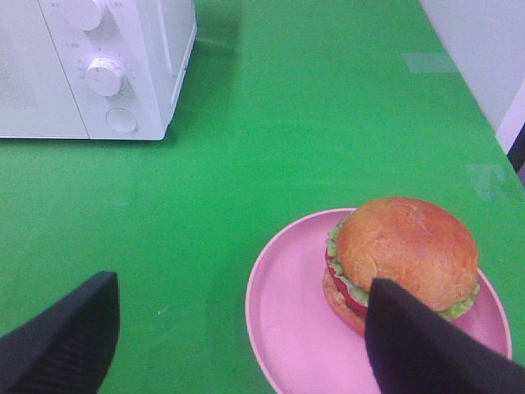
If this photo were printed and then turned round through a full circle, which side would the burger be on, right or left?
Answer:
right
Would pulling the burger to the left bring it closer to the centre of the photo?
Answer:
yes
